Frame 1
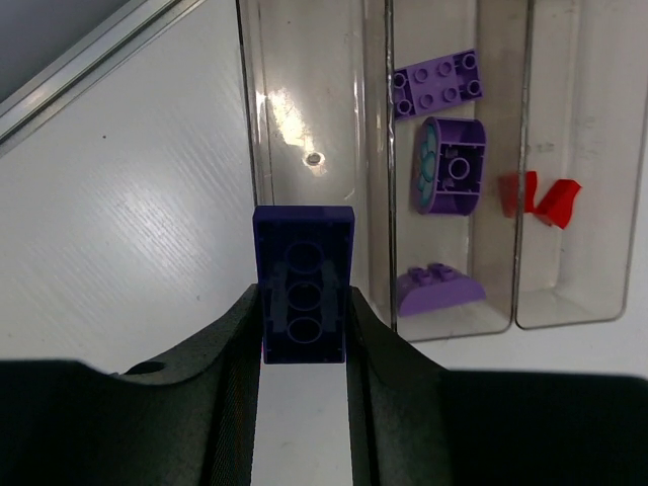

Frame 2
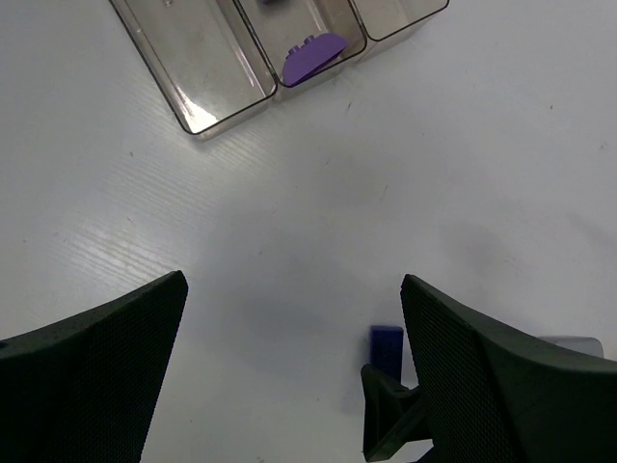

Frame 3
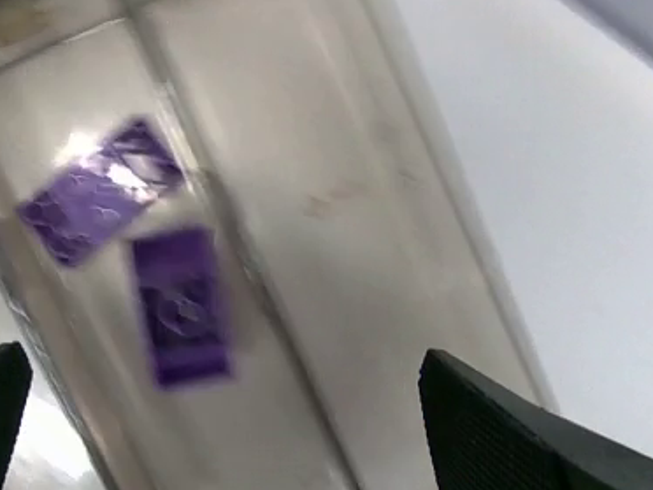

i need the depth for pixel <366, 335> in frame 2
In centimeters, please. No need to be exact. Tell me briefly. Its depth is about 38 cm.
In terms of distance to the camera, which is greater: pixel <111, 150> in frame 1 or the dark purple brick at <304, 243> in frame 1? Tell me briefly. Pixel <111, 150> in frame 1, it's more distant.
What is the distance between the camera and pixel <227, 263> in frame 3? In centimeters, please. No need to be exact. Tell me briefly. Pixel <227, 263> in frame 3 sits about 29 cm away.
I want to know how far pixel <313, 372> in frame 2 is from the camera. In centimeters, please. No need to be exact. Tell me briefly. 38 cm from the camera.
